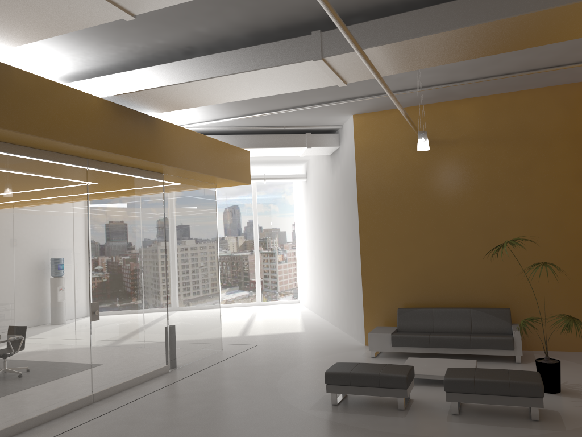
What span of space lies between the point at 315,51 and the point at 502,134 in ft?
15.8

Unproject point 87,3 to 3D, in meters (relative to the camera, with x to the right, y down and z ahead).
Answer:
(-1.75, -1.84, 4.33)

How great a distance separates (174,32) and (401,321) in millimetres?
6081

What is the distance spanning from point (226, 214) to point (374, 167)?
8709 mm

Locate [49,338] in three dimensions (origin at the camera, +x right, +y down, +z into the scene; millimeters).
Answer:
(-2941, 1458, 6143)

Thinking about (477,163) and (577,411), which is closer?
(577,411)

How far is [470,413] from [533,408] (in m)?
0.65

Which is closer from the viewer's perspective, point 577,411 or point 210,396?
point 577,411

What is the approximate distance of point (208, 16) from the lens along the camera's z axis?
5520 mm

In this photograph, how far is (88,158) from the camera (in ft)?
22.6

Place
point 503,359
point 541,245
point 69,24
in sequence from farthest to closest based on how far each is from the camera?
point 541,245 > point 503,359 > point 69,24

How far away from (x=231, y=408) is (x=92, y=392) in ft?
6.53

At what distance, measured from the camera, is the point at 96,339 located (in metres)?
6.85

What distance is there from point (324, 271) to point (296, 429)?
7966 millimetres

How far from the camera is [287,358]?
8.87m

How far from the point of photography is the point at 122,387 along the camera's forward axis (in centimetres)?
725

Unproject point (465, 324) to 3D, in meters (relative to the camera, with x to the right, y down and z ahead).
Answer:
(2.98, 1.81, 8.59)

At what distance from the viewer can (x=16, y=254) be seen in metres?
5.80

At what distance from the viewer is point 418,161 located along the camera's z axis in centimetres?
945

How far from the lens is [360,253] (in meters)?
9.79

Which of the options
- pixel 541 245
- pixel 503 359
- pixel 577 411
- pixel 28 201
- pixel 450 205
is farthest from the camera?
pixel 450 205

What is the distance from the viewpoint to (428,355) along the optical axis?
339 inches

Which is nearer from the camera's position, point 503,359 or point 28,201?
point 28,201
